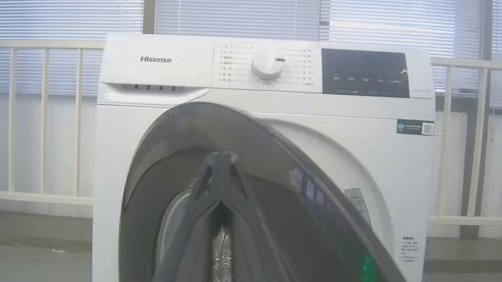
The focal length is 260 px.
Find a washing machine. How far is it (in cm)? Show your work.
Position in the image: (365, 122)
Edge pixels: (95, 170), (433, 178)
Apparent size = √((433 − 95)² + (178 − 170)²) = 338 px
Actual size ≈ 56.8 cm
Distance from the camera = focal length × actual size ÷ apparent size = 260 × 56.8 ÷ 338 = 43.7 cm
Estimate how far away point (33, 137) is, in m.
1.30
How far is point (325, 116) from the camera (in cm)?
42.0
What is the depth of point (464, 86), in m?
1.16
